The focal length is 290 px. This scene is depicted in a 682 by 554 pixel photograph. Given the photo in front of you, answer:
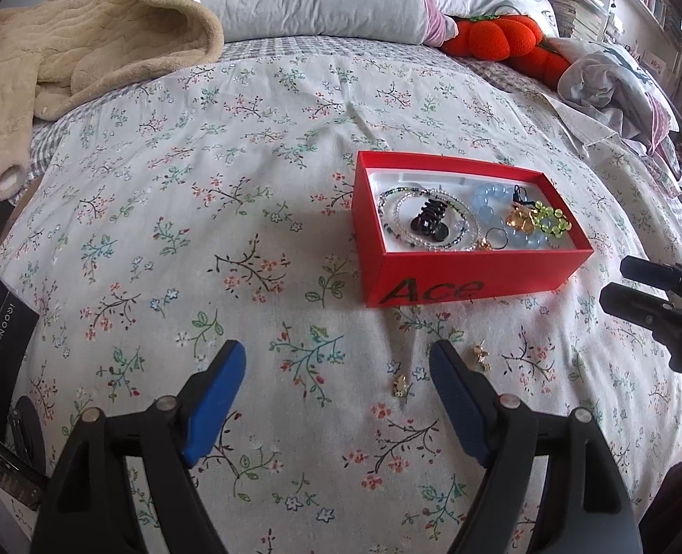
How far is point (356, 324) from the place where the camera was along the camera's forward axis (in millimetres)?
182

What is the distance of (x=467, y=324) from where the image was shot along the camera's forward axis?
17.8 centimetres

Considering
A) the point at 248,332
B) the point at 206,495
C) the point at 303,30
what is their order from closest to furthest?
the point at 206,495, the point at 248,332, the point at 303,30

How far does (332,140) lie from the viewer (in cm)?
27.7

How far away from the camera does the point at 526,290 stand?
0.192 meters

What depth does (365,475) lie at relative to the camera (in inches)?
5.11

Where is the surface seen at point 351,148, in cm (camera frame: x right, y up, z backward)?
(1.1, 12.9, -26.9)

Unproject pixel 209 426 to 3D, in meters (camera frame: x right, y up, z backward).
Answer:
(-0.039, -0.045, -0.071)

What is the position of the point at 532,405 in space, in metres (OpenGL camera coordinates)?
(0.128, -0.087, -0.146)

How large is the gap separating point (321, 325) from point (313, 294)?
23mm

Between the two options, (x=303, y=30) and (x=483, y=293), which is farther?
(x=303, y=30)

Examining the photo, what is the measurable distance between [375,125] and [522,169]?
0.597ft

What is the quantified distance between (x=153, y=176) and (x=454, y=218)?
28.9 cm

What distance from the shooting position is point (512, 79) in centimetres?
48.1

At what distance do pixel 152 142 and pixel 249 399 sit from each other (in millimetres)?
347

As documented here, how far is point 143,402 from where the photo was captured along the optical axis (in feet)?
0.446

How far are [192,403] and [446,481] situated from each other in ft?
0.478

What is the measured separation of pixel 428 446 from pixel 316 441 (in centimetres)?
6.5

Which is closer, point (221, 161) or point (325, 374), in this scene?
point (325, 374)

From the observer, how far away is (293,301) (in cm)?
18.6

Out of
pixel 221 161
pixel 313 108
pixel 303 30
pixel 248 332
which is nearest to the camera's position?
pixel 248 332

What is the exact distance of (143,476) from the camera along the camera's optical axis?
0.109 metres

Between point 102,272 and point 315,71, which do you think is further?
point 315,71
